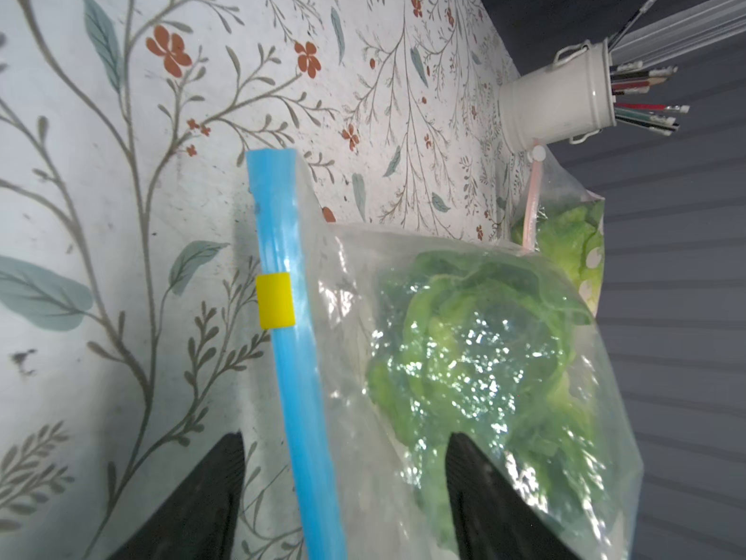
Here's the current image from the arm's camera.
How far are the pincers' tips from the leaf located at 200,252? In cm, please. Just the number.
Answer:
8.7
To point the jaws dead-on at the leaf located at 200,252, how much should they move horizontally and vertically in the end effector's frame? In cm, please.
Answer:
left 5.9 and up 3.8
